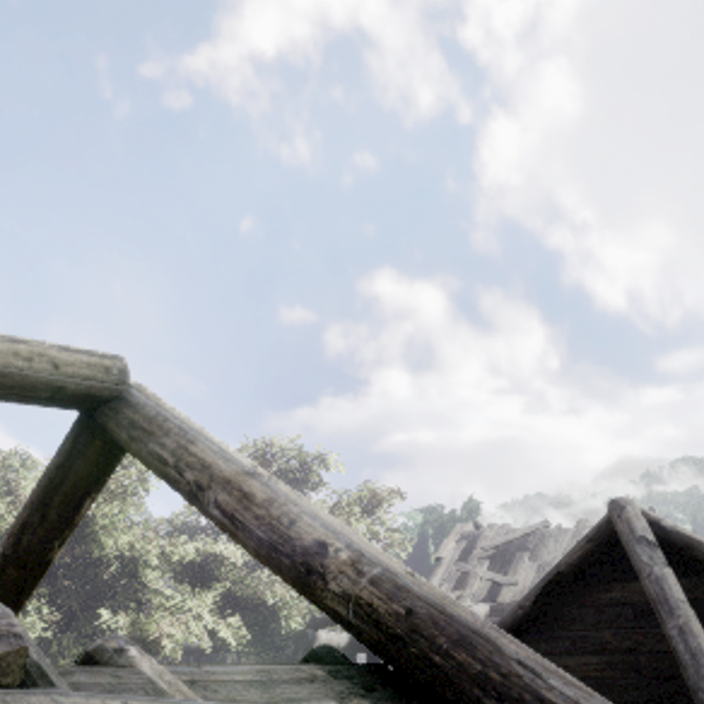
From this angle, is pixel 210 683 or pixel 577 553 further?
pixel 577 553

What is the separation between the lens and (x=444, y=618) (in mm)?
3345

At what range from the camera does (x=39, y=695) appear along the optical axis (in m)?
1.97

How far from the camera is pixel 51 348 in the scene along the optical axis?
203 inches

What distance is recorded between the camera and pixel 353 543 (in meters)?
3.82

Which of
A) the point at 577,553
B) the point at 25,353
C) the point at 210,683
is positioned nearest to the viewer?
the point at 210,683

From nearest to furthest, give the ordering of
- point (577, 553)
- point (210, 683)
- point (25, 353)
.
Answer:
point (210, 683)
point (25, 353)
point (577, 553)

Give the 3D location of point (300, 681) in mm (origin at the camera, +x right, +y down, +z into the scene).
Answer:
(-224, 1381, 3098)

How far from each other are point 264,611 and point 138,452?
22328 millimetres

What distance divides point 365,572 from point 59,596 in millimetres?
20404

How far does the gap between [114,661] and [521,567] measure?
74.0ft

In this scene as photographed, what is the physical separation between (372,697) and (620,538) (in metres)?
9.22

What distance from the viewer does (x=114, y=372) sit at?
5391mm

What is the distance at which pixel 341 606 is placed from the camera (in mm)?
3621

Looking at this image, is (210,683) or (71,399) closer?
(210,683)

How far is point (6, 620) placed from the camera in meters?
2.30

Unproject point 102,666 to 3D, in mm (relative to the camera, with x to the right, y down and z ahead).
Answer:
(-881, 1117, 2574)

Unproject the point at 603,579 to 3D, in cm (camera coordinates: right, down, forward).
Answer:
(393, 369, 1230)

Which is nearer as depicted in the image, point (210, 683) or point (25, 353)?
point (210, 683)

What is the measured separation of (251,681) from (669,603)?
8.35m

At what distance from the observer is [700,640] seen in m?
9.14

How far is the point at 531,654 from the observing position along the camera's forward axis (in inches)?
125

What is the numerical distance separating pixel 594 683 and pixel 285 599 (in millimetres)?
13571
